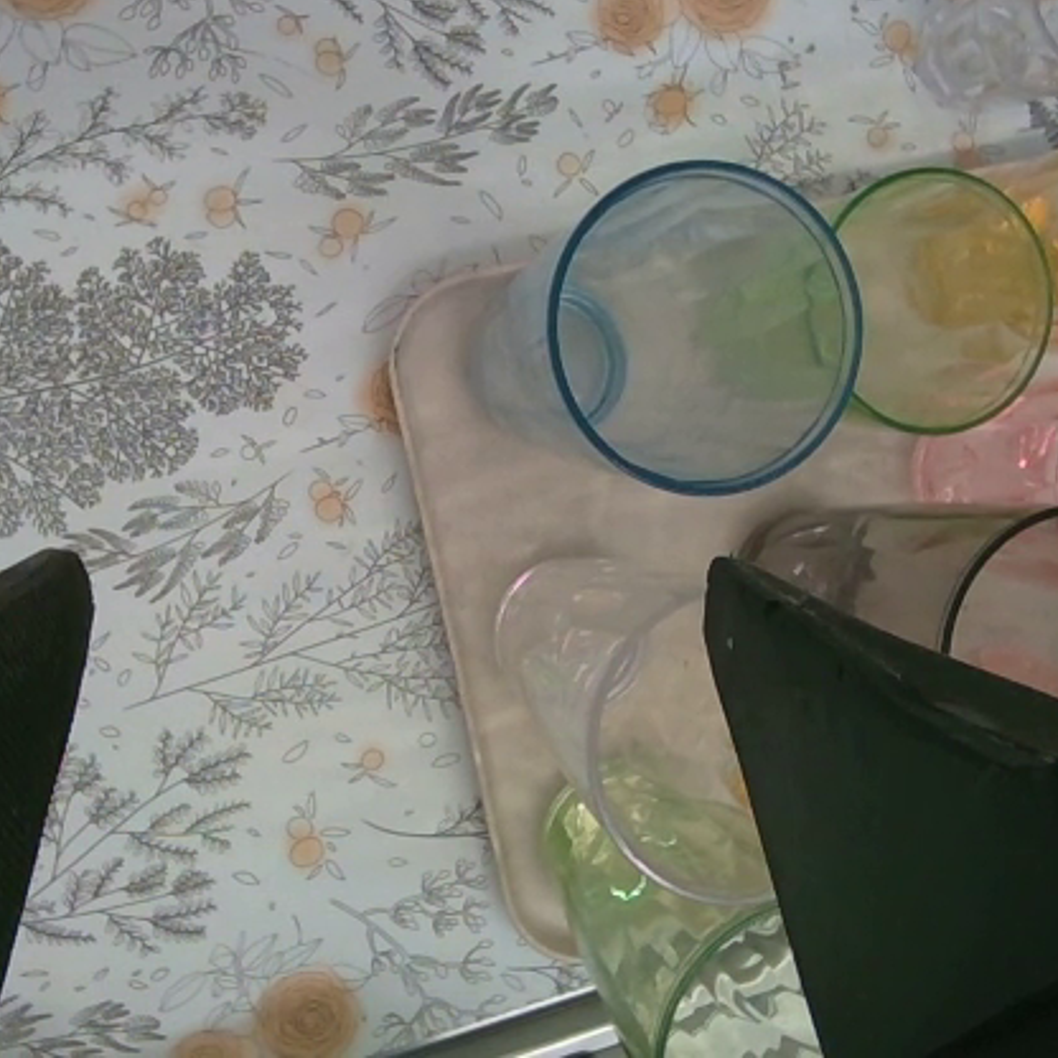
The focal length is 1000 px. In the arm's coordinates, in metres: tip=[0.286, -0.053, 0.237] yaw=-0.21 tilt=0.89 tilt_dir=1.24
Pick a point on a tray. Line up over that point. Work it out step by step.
Tray: pixel (509, 504)
Where the gripper would land: (311, 508)
Gap right in the picture ≈ 0.076 m
Gap up in the picture ≈ 0.002 m
Picture right, in the arm's axes = (cos(yaw), sin(yaw)) = (cos(-0.21), sin(-0.21)) = (0.978, -0.208)
Picture up, in the arm's axes = (-sin(yaw), cos(yaw)) = (0.208, 0.978)
Move = gap right × picture right + gap up × picture up = 0.076 × (0.978, -0.208) + 0.002 × (0.208, 0.978) = (0.075, -0.014) m
Target = tip + move = (0.286, -0.053) + (0.075, -0.014) = (0.361, -0.067) m
Length of the move = √(0.075² + (-0.014)²) = 0.076 m
Lined up before the move (within 0.02 m)? 0.076 ≥ 0.02, so no
